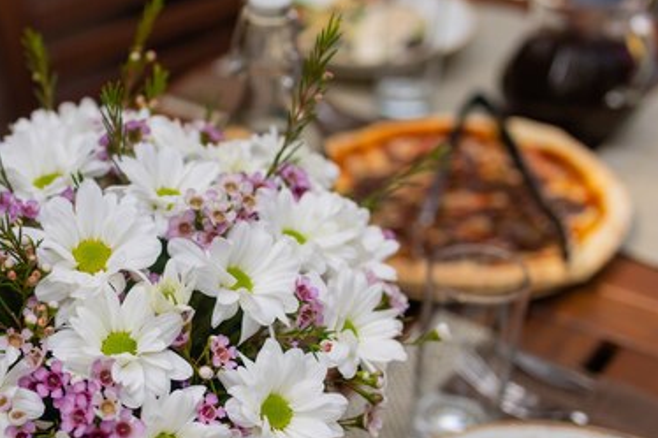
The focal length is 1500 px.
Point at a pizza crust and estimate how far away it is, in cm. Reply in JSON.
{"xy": [542, 261], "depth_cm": 119.9}
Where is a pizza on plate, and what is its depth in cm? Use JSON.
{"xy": [486, 197], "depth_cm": 130.6}
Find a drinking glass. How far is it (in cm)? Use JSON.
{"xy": [467, 338], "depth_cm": 114.7}
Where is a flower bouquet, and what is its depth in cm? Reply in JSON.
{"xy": [78, 322], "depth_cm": 78.3}
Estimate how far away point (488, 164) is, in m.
1.351
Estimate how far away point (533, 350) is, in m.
1.147
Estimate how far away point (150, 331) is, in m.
0.786
